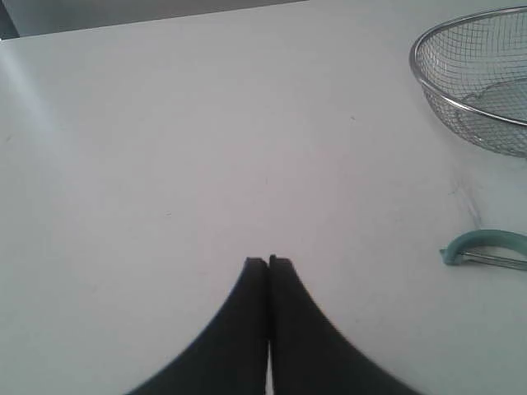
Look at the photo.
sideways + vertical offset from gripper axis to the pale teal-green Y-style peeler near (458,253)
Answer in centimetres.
12.6 cm right; 6.7 cm down
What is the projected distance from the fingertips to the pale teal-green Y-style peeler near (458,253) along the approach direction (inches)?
5.2 in
